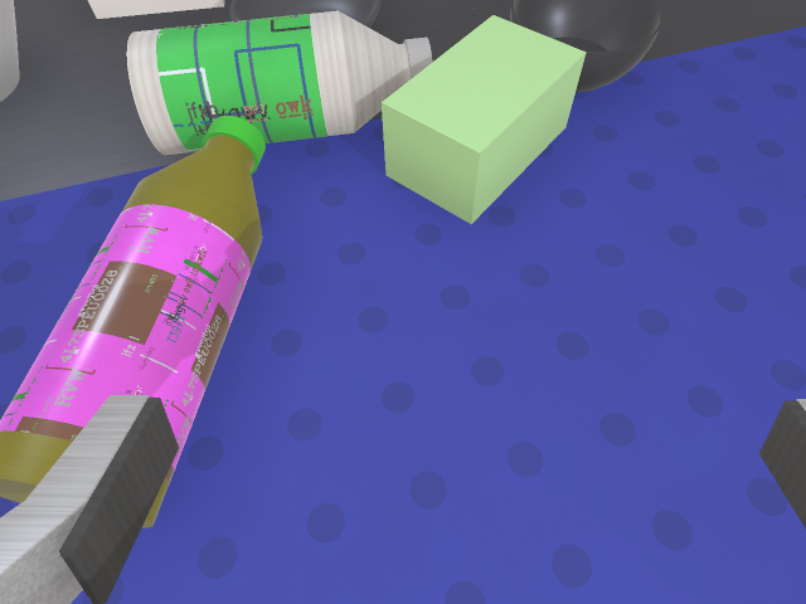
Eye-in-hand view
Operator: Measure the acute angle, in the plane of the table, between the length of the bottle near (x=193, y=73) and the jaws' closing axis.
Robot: 10 deg
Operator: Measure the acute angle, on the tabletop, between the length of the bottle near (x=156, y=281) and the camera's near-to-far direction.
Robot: 11 deg
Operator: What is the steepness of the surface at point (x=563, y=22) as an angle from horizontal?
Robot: 55 deg
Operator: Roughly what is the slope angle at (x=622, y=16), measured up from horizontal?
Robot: 68 deg
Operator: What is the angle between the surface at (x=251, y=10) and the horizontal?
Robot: 50 deg
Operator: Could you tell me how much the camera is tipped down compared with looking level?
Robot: 57 deg
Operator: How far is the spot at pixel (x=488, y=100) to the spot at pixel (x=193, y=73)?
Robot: 152 millimetres
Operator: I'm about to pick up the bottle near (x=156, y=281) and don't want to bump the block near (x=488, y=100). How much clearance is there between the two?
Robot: 64 millimetres
